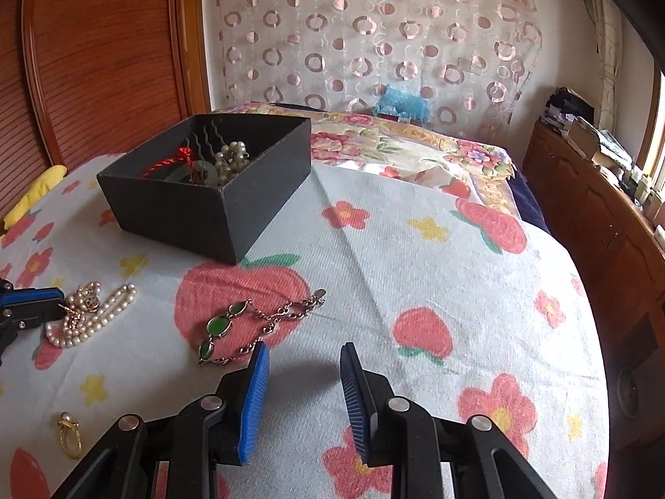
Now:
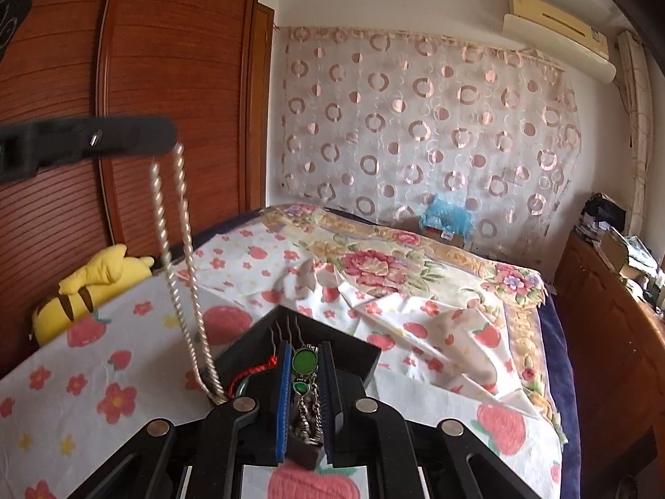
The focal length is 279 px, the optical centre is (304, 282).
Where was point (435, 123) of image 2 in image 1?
[381, 17]
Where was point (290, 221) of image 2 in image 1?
hidden
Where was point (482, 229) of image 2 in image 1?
[441, 116]
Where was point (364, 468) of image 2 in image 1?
[310, 255]
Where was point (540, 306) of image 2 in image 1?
[509, 179]
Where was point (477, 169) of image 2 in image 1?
[429, 58]
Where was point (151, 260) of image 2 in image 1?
hidden
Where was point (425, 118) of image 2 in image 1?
[369, 14]
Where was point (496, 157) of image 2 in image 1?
[449, 48]
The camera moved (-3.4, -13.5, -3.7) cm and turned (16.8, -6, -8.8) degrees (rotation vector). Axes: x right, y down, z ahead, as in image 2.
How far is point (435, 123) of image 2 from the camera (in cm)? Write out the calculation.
Same point in image 1: (381, 17)
Lens distortion: too large to triangulate
Depth by eye ~ 151.4 cm
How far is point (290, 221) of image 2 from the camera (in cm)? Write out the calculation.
Same point in image 1: hidden, so can't triangulate
Depth by eye ~ 131.6 cm
